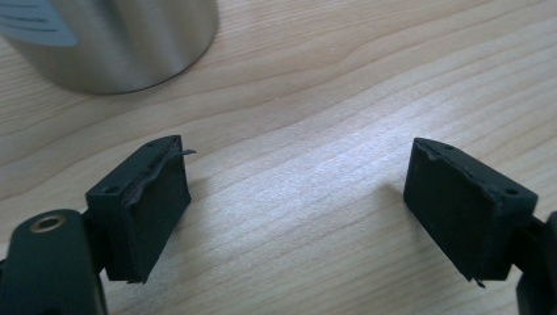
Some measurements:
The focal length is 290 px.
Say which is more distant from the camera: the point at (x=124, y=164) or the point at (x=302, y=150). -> the point at (x=302, y=150)
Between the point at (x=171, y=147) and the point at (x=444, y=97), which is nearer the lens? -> the point at (x=171, y=147)
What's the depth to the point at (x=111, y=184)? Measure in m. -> approximately 0.063 m
